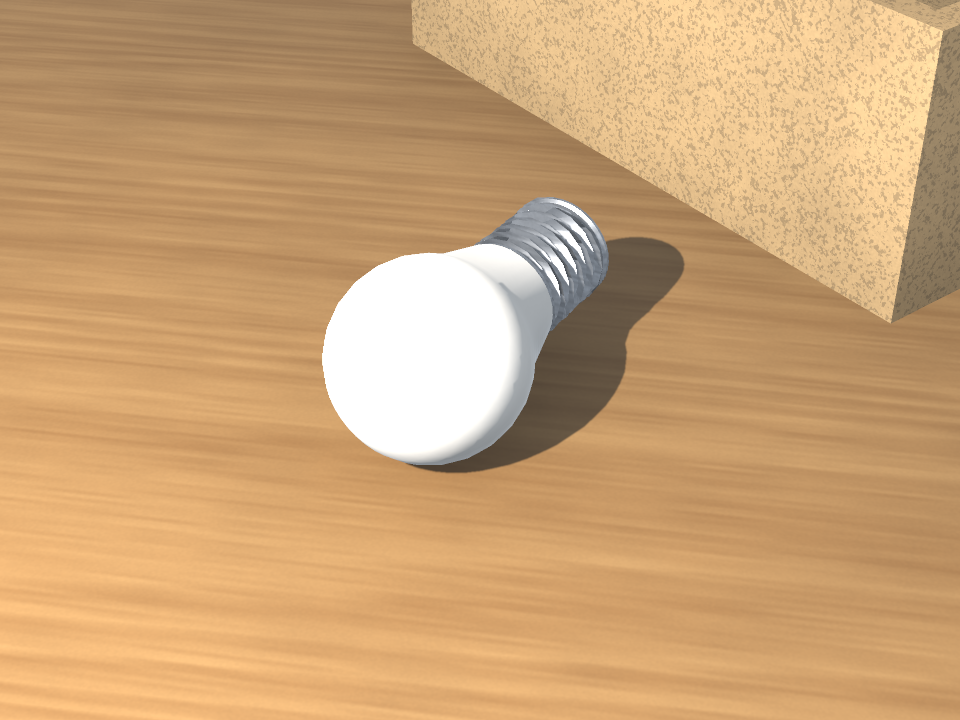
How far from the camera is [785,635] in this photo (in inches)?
11.66

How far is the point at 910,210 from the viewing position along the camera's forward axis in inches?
14.23

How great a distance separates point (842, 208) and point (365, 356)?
0.436 ft

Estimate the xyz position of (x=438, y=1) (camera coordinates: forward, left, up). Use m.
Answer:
(0.489, 0.013, 0.111)

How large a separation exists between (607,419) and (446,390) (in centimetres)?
5.3

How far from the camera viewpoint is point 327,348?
323 millimetres

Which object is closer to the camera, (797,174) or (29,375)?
(29,375)

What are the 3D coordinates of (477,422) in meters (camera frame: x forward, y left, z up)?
(0.315, 0.001, -0.012)

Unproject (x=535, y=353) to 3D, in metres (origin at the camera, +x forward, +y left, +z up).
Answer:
(0.333, -0.012, 0.001)

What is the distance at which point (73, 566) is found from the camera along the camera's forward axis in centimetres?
31.2

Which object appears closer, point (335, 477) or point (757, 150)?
point (335, 477)

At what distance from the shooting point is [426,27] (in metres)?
0.500

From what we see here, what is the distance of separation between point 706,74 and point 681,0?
1.9 centimetres

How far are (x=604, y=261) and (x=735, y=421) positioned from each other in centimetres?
4.7

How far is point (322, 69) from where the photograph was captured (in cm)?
49.5

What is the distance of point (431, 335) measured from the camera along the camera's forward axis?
0.309 meters

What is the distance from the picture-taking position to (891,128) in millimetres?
357

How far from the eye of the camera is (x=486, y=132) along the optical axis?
0.460m

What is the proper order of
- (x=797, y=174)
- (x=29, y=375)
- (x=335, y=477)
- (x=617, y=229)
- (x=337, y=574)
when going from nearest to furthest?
(x=337, y=574) < (x=335, y=477) < (x=29, y=375) < (x=797, y=174) < (x=617, y=229)

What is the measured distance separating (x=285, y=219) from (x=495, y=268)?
0.351 ft

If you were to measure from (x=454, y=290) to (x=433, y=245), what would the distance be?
0.318 feet

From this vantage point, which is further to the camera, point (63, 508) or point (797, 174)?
point (797, 174)

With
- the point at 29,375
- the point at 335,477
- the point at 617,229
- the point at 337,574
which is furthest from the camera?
the point at 617,229
